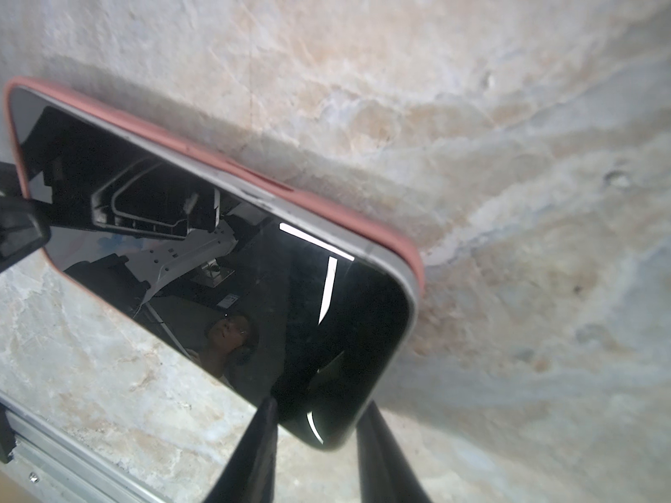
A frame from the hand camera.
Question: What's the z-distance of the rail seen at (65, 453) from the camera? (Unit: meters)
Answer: 0.210 m

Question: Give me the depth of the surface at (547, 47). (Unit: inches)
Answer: 2.3 in

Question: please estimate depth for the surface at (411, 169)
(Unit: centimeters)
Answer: 7.4 cm

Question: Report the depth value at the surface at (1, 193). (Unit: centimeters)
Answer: 10.2 cm

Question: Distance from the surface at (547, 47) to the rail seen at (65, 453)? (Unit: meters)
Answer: 0.354 m

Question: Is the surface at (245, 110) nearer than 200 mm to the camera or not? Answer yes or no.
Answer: yes

